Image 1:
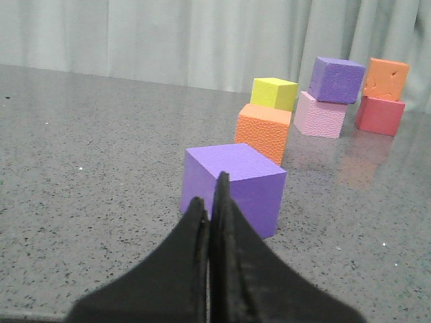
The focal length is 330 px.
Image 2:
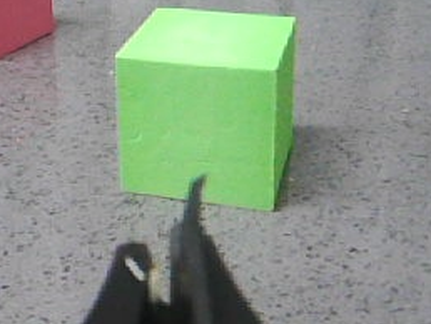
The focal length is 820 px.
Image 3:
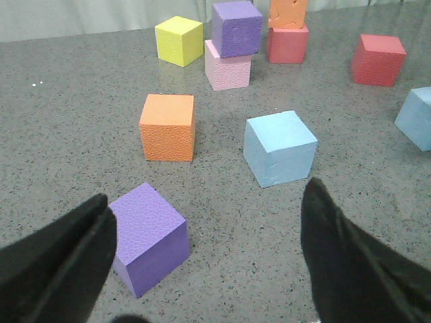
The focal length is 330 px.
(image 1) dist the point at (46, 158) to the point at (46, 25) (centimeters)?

Around 50 centimetres.

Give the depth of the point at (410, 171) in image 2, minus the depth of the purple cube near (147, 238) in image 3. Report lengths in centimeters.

8 centimetres.

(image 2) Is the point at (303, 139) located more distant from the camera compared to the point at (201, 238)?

Yes.

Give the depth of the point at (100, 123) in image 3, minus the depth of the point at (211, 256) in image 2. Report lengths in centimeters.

36 centimetres.

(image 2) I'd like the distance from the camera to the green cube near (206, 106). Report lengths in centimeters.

Around 30 centimetres.

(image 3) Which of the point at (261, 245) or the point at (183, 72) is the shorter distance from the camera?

The point at (261, 245).

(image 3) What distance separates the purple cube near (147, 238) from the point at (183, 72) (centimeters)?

Around 37 centimetres.

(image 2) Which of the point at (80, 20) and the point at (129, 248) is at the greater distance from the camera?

The point at (80, 20).

